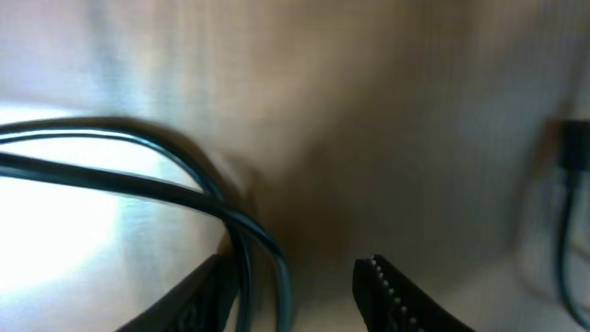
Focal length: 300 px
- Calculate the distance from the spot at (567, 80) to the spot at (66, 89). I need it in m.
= 0.17
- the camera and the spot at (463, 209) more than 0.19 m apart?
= No.
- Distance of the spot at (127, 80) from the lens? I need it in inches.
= 3
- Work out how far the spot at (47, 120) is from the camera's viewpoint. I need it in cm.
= 8
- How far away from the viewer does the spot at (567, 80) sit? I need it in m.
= 0.11
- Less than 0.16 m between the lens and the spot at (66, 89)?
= Yes.
